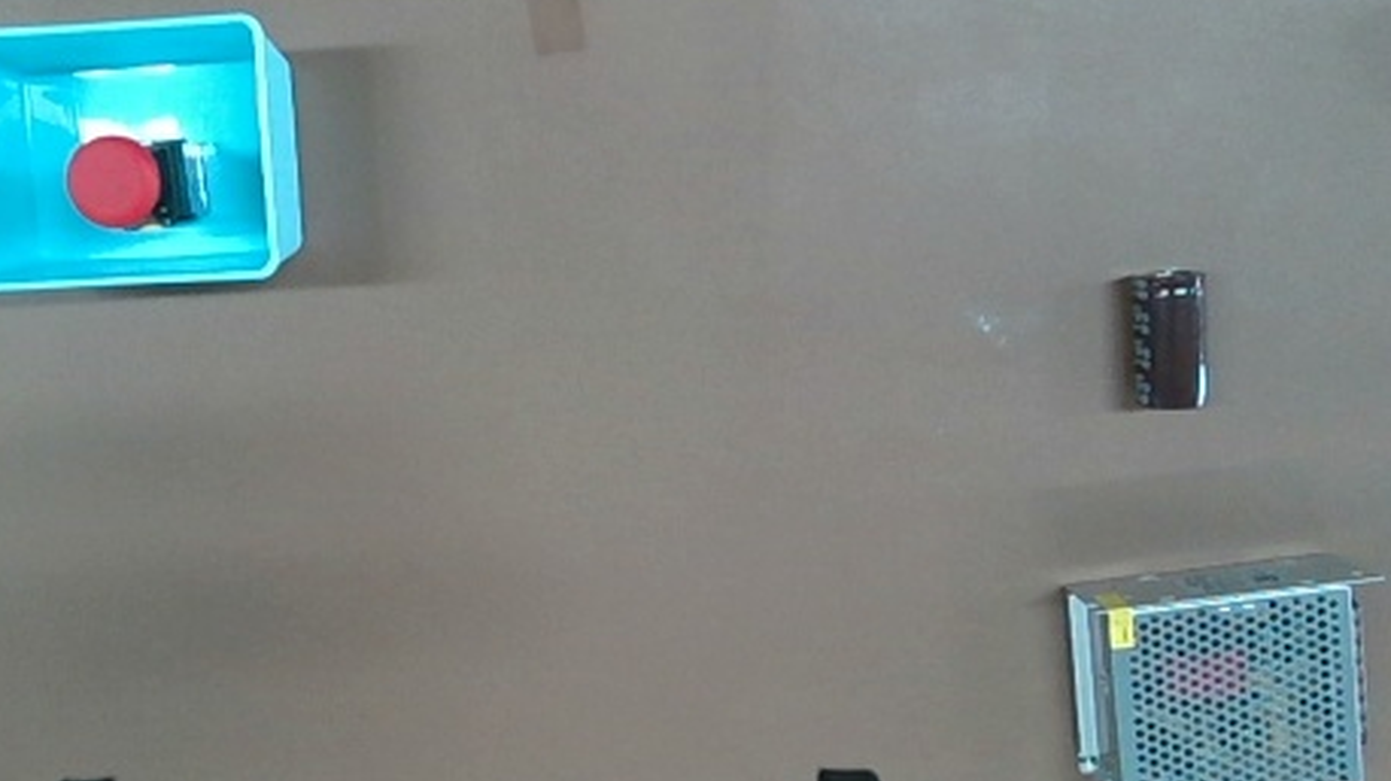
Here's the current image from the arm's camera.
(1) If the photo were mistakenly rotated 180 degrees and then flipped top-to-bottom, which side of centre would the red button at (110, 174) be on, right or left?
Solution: Right.
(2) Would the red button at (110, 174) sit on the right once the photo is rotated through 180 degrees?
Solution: Yes.
